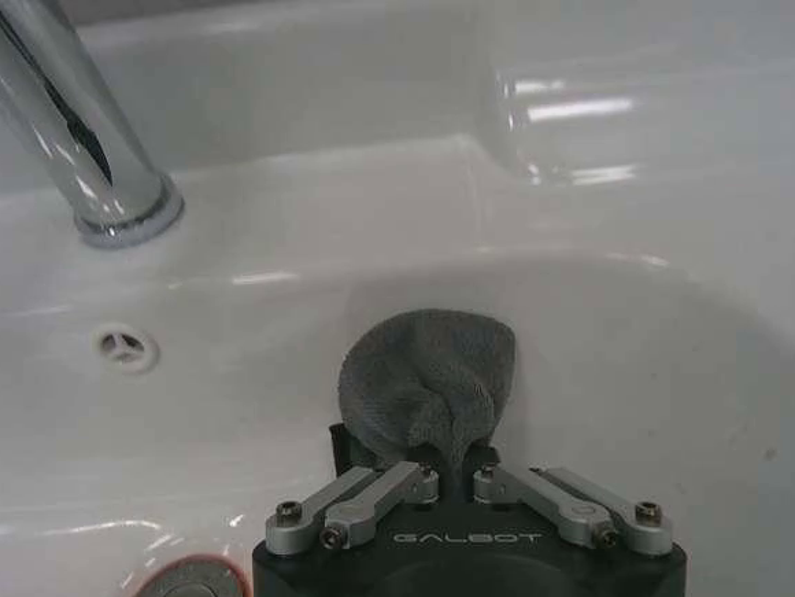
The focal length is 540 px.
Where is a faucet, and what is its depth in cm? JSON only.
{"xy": [50, 89], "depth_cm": 20.4}
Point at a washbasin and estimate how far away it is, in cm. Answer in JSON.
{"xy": [366, 168], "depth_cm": 28.1}
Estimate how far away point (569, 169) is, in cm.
26.3
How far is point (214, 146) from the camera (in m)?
0.286
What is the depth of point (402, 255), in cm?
23.4
